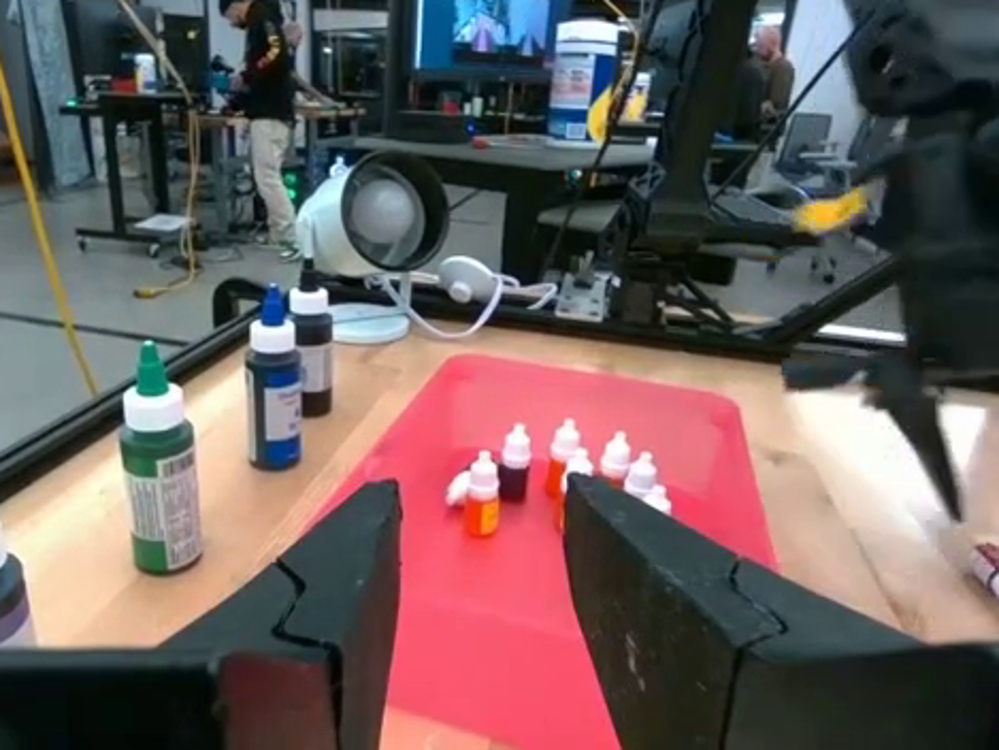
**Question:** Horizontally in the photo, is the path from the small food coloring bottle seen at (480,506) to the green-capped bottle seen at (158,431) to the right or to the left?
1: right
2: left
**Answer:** 2: left

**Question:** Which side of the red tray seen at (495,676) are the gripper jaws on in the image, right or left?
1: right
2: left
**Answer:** 2: left

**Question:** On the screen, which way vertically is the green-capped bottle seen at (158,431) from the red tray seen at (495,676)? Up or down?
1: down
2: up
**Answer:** 2: up

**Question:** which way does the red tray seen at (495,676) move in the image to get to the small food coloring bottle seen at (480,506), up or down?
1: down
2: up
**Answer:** 2: up

